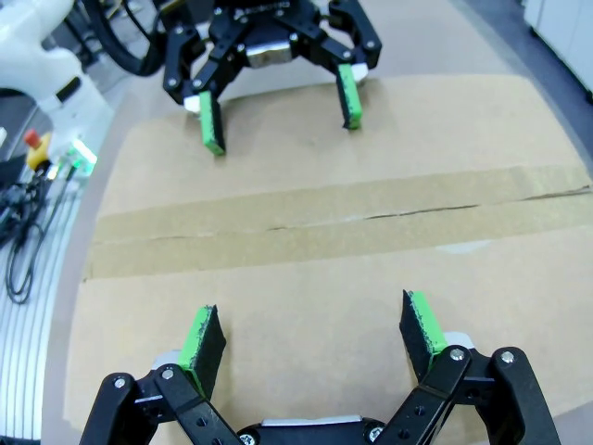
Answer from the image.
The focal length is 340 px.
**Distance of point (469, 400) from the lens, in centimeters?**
I'd estimate 9.4 cm.

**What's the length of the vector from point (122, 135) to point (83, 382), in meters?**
Roughly 0.378 m in a straight line.

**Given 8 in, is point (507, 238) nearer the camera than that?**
yes

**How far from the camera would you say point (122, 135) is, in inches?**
16.9 in or so.

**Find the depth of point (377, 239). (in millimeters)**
The camera is 171 mm from point (377, 239).

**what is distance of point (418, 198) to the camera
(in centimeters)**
Approximately 17.9 cm.

